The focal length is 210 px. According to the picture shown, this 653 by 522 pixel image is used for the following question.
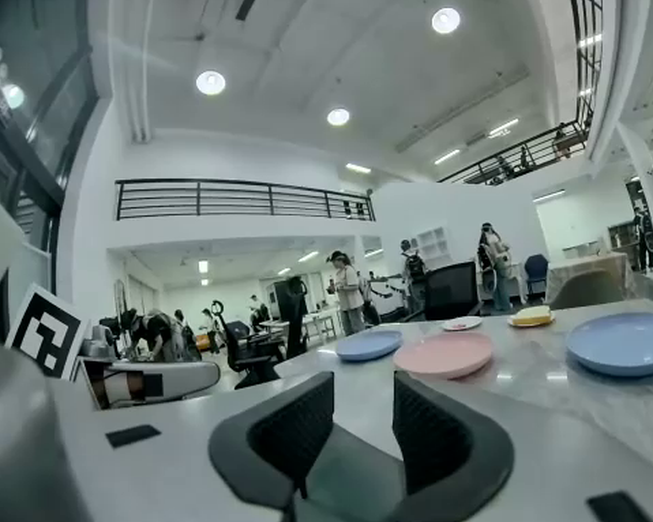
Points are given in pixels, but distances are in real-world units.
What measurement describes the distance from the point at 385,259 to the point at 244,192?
3.657 metres

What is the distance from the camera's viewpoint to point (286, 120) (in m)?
4.812

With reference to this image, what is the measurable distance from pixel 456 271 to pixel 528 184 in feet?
14.764

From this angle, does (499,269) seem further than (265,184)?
No

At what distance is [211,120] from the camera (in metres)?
3.896

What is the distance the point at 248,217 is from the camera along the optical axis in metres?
3.922

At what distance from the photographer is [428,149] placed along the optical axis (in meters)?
6.708

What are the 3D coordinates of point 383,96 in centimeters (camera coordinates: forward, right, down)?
(458.6, 135.8, -445.1)

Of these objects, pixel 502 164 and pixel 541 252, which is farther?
pixel 502 164

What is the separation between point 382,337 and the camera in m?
0.736

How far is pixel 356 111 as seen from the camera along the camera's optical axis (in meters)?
5.083

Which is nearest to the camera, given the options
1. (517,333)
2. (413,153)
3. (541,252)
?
(517,333)

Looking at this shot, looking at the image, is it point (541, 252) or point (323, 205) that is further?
point (323, 205)

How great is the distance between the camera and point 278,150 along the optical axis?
488.0 cm

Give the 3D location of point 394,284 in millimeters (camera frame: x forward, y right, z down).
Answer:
(4534, 1559, 532)

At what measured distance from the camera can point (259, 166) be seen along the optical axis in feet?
14.679

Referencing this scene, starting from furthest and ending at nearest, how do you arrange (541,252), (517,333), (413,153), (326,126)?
(413,153) → (326,126) → (541,252) → (517,333)

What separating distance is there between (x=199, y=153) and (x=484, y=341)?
522.5 centimetres

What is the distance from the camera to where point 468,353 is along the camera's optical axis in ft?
1.264

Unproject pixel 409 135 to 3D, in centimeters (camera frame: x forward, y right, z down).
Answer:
(611.1, 269.1, -435.8)

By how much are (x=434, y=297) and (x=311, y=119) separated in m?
5.729

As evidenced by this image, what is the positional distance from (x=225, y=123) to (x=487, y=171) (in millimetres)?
6616

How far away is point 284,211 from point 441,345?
14.466 ft
